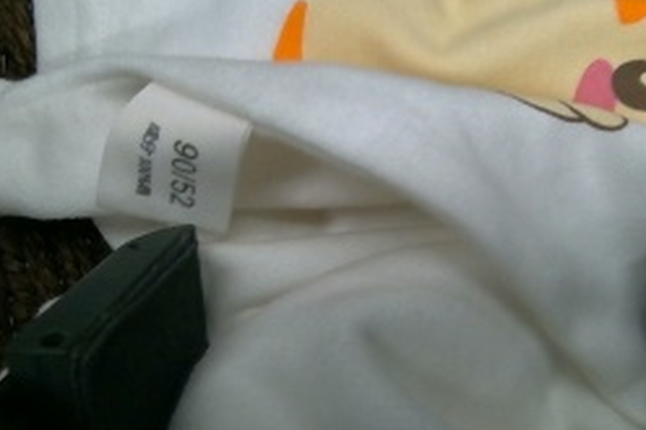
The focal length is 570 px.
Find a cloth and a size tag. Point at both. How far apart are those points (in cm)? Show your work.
Cloth: pixel (436, 389), depth ≈ 8.7 cm
Size tag: pixel (173, 155), depth ≈ 8.9 cm
Difference across the image ≈ 5.5 cm
Depth difference = 8.9 - 8.7 = 0.2 cm
Total distance = √(difference across the image² + depth difference²) = √(5.5² + 0.2²) = 5.5 cm
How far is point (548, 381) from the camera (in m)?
0.09
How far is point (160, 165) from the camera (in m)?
0.09
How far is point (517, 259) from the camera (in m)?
0.09
